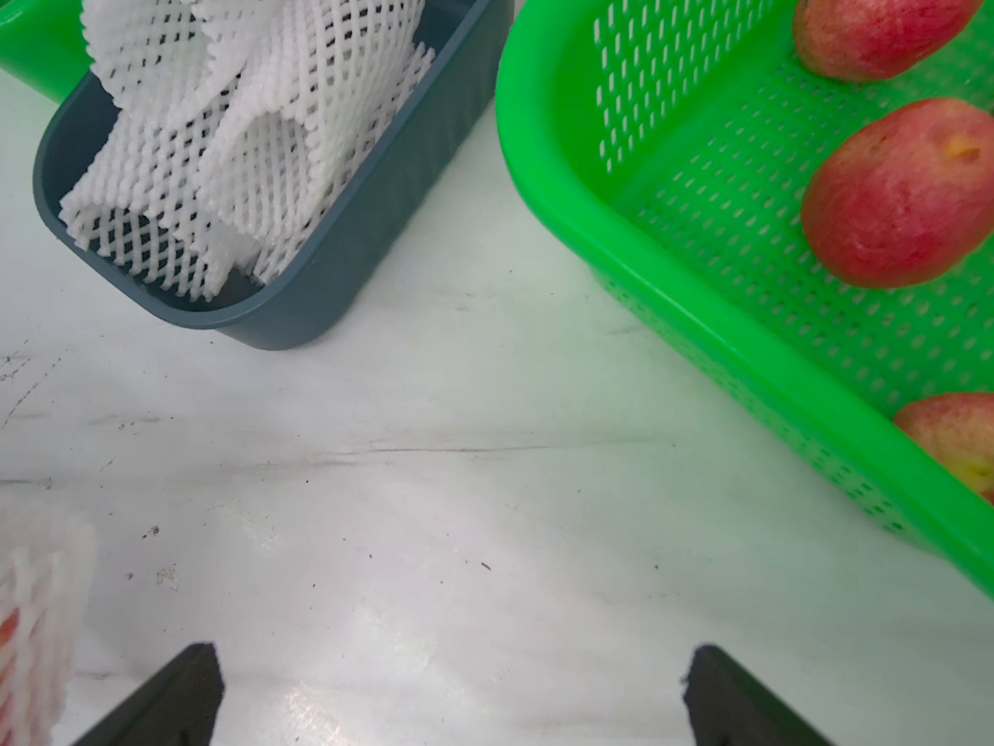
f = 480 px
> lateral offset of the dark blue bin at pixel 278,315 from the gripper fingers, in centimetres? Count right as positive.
-7.5
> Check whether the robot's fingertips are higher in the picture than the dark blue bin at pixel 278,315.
no
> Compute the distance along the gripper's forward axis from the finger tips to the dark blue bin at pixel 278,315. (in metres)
0.135
